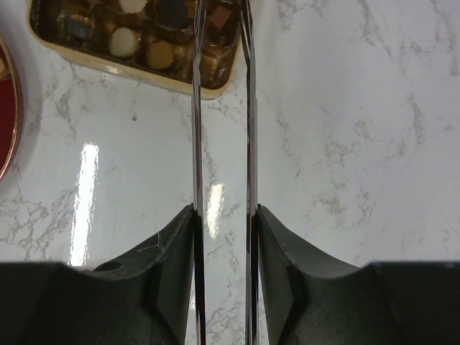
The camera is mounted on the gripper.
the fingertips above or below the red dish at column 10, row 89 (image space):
below
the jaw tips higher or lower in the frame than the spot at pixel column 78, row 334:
higher
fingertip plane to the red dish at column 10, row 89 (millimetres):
168
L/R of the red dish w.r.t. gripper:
left
